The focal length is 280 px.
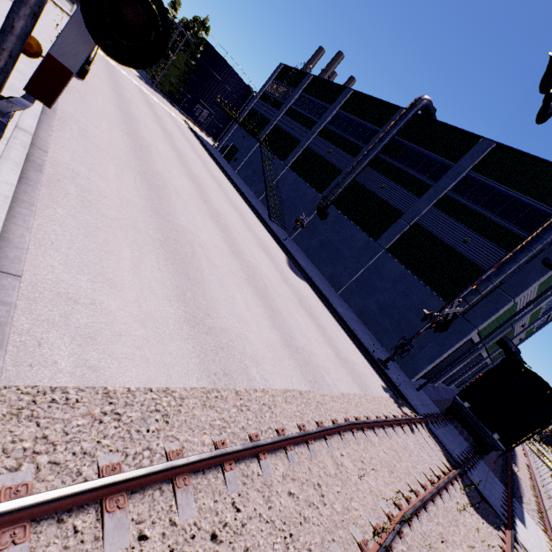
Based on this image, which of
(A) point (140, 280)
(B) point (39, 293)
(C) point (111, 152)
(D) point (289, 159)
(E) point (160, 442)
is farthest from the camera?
(D) point (289, 159)

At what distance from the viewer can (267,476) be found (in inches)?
179

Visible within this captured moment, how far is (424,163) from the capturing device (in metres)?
21.9

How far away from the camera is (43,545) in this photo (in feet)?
7.74

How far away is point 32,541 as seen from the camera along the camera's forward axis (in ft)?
7.64

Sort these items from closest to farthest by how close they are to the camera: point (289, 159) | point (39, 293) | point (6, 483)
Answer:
point (6, 483)
point (39, 293)
point (289, 159)

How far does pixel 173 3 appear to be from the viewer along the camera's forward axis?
230ft

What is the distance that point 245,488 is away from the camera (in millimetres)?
4110

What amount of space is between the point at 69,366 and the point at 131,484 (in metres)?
1.75

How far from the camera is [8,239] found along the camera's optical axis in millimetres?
4523

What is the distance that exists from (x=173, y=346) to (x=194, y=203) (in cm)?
989

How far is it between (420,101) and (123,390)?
90.3ft

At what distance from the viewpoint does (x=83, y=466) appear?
2924 millimetres

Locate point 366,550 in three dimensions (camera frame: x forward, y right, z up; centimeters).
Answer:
(483, 155, -469)

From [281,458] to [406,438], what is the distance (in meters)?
7.30

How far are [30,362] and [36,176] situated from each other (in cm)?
483

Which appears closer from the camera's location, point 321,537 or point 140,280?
point 321,537

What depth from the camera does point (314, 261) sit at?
83.0ft

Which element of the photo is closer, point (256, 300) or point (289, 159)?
point (256, 300)

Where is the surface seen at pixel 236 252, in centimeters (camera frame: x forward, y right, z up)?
(1274, -175, 105)

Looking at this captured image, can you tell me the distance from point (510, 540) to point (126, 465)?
12.9m

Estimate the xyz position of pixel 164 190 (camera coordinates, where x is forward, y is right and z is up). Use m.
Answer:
(11.99, -4.71, 3.61)

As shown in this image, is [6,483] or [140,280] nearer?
[6,483]
